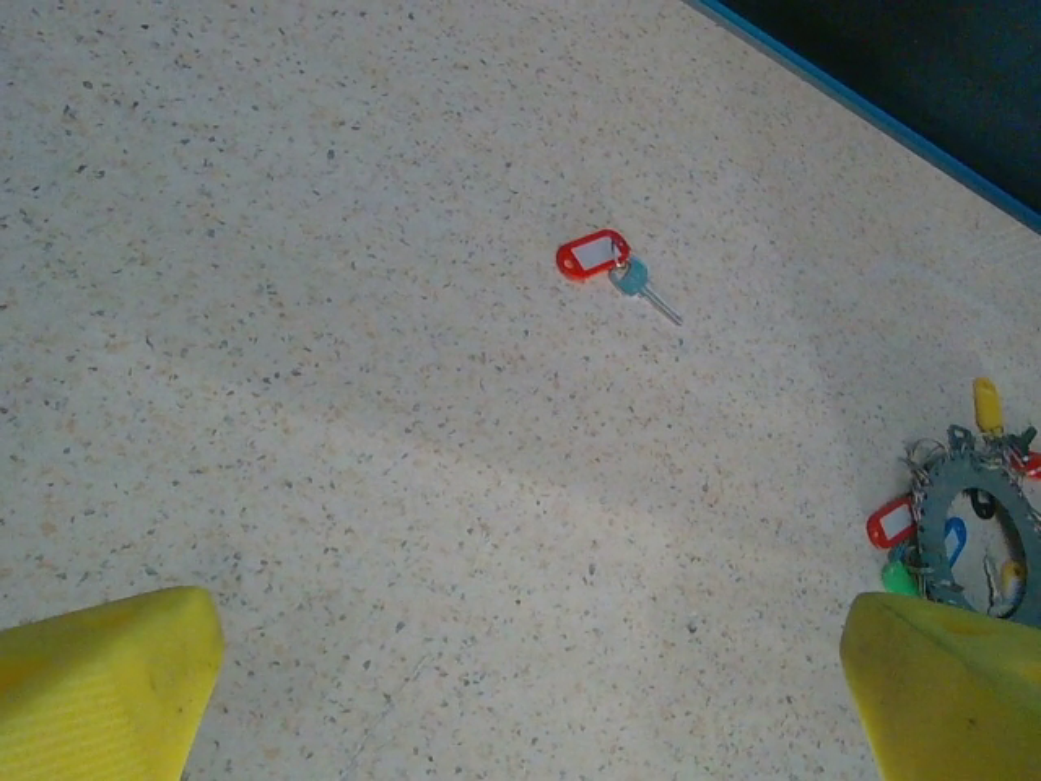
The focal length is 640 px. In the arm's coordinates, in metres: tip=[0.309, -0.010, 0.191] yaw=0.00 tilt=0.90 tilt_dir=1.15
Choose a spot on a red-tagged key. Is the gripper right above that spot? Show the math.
Red-tagged key: at (602, 251)
Where the gripper would land: (320, 607)
Error right in the picture: about 0.131 m
Error up in the picture: about 0.189 m
Picture right, in the arm's axes = (cos(yaw), sin(yaw)) = (cos(0.00), sin(0.00)) = (1.000, 0.000)
Picture up, in the arm's axes = (-sin(yaw), cos(yaw)) = (0.000, 1.000)
Move = error right * picture right + error up * picture up = 0.131 * (1.000, 0.000) + 0.189 * (0.000, 1.000) = (0.131, 0.189) m
New position = tip + move = (0.309, -0.010) + (0.131, 0.189) = (0.440, 0.179) m
Distance to move = sqrt(0.131^2 + 0.189^2) = 0.230 m
Lined up (within 0.02 m)? 0.230 >= 0.02, so no
